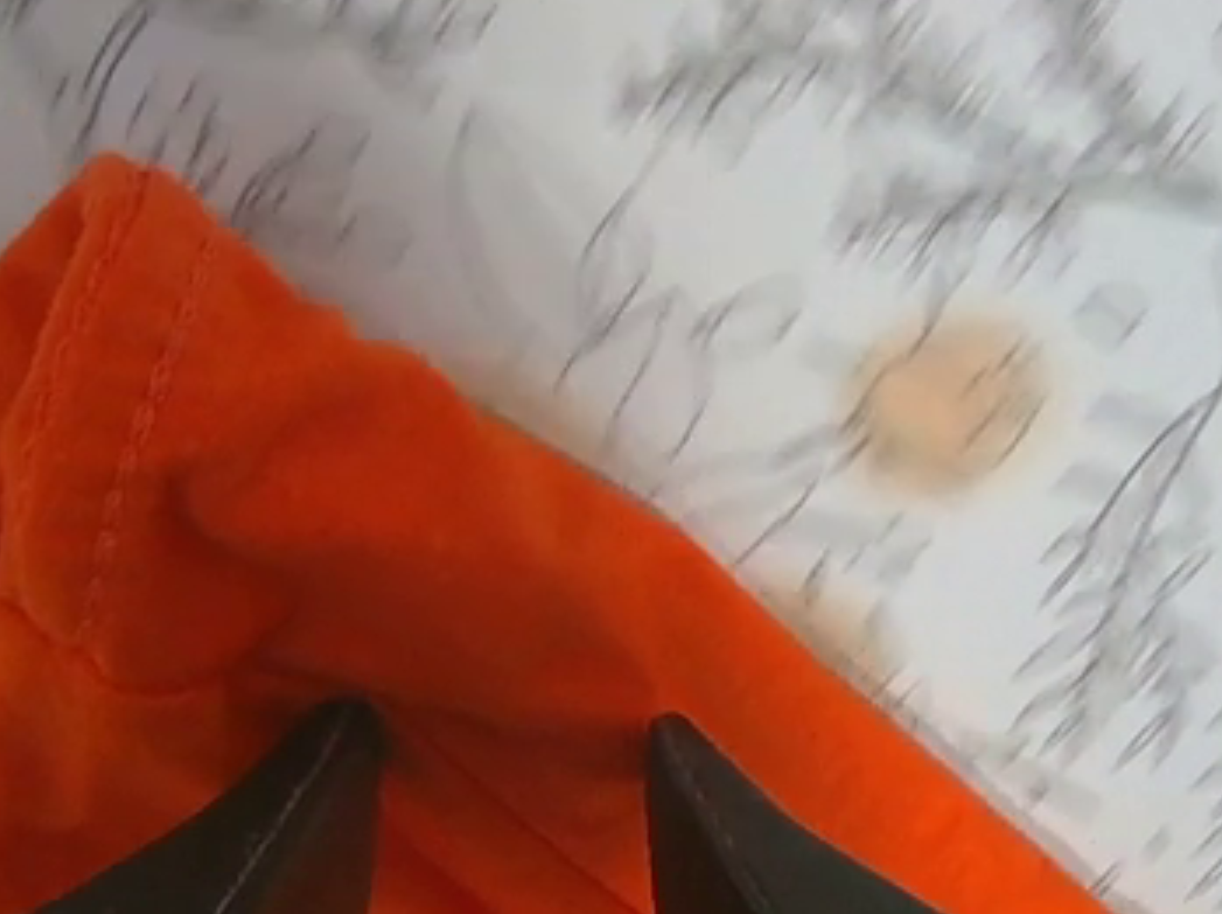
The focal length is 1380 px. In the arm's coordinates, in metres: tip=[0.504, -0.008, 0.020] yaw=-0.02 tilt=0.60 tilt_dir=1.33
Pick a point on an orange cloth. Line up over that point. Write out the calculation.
Orange cloth: pixel (145, 513)
Going straight down, the gripper lands at: (497, 736)
Error right in the image ~ -0.035 m
Error up in the image ~ 0.027 m
Image right, in the arm's axes = (cos(yaw), sin(yaw)) = (cos(-0.02), sin(-0.02)) = (1.000, -0.020)
Image up, in the arm's axes = (-sin(yaw), cos(yaw)) = (0.020, 1.000)
Move = error right * image right + error up * image up = -0.035 * (1.000, -0.020) + 0.027 * (0.020, 1.000) = (-0.034, 0.028) m
Target = tip + move = (0.504, -0.008) + (-0.034, 0.028) = (0.470, 0.020) m
Distance to move = sqrt((-0.034)**2 + 0.028**2) = 0.044 m
Lined up before moving (within 0.02 m)? 0.044 >= 0.02, so no
